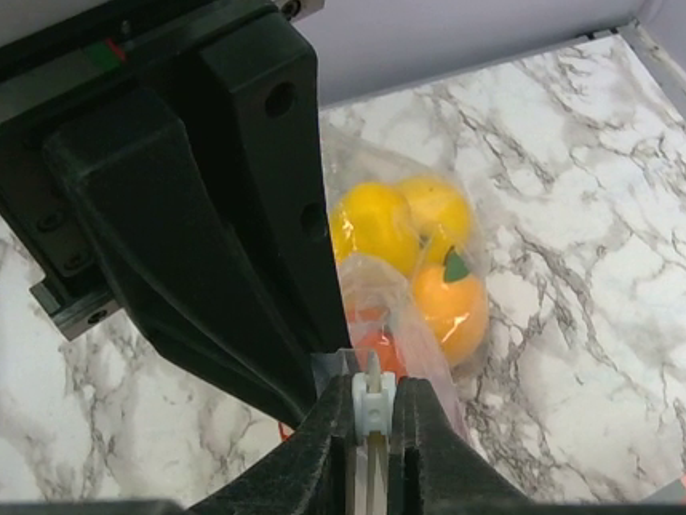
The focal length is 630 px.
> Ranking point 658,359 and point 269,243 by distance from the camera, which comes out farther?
point 658,359
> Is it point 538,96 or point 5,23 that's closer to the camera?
point 5,23
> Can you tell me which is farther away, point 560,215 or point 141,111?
point 560,215
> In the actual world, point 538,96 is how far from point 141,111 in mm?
605
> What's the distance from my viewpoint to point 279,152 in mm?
137
